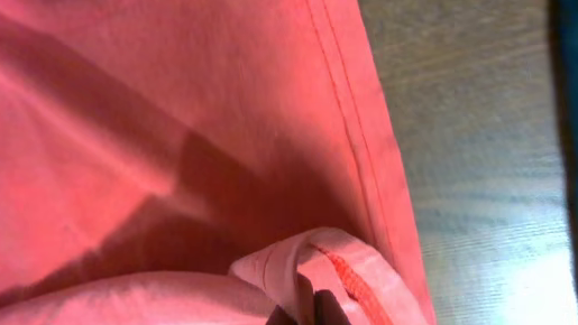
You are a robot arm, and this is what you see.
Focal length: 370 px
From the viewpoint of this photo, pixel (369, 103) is 5.8 inches away.
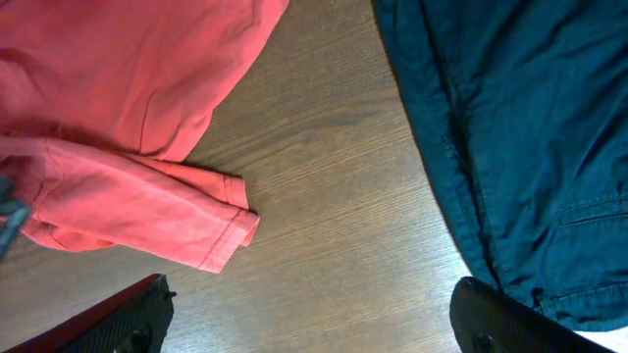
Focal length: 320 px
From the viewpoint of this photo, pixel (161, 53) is 11.2 inches away.
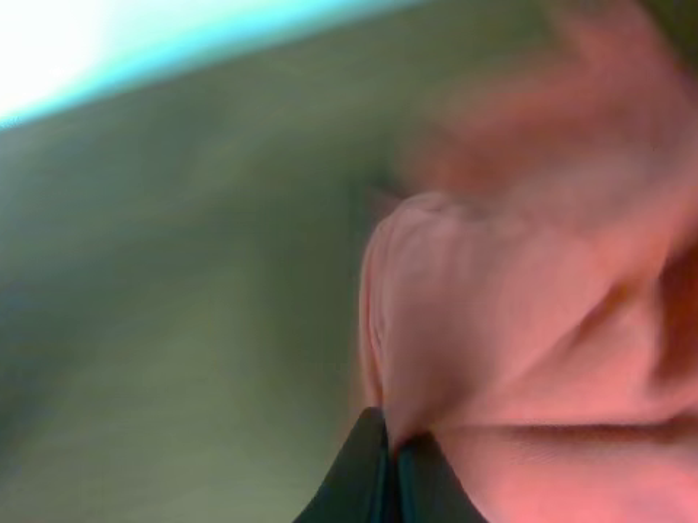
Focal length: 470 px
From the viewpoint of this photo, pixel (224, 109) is 15.5 inches away.
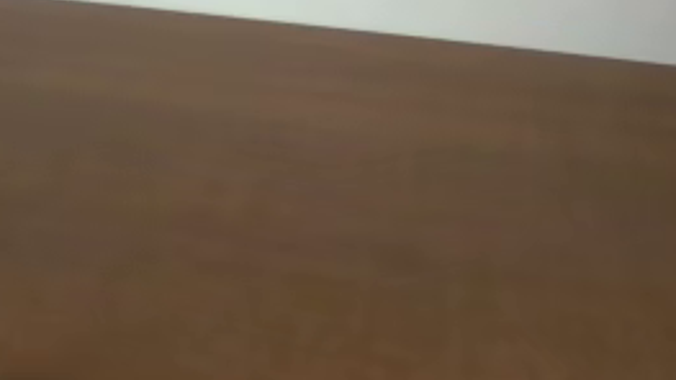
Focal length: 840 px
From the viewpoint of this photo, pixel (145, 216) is 16.5 inches away.
